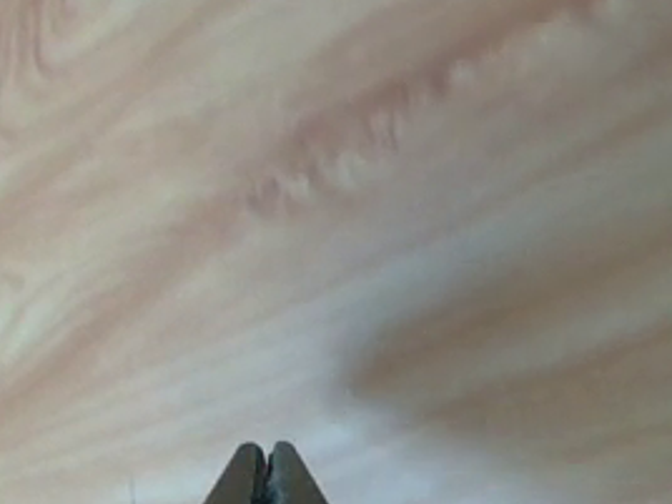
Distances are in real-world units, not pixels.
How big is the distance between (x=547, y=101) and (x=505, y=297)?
28mm

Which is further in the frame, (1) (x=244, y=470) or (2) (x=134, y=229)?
(2) (x=134, y=229)

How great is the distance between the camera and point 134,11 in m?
0.161

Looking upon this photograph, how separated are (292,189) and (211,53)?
0.082ft

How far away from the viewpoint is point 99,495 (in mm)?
189

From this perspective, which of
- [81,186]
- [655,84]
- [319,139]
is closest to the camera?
[655,84]

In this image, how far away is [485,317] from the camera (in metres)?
0.145

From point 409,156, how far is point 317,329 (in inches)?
1.28

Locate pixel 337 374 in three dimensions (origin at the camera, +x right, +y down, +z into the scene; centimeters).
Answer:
(0.0, 2.0, 15.8)

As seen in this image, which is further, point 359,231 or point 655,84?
point 359,231

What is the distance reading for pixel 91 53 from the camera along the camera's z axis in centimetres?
16.7

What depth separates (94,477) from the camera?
0.619 ft

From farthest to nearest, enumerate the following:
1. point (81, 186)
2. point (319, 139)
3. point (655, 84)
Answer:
1. point (81, 186)
2. point (319, 139)
3. point (655, 84)

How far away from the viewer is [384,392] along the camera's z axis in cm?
15.5

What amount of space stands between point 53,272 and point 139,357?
24mm

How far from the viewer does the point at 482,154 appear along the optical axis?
0.140m

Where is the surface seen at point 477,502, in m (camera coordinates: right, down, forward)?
(0.022, 0.039, 0.152)

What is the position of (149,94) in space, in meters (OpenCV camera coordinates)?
(-0.031, -0.026, 0.163)

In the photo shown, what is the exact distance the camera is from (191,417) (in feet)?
0.571

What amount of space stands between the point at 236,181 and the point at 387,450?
0.050 meters

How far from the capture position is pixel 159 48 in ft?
0.526

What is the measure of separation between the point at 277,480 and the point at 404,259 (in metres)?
0.041
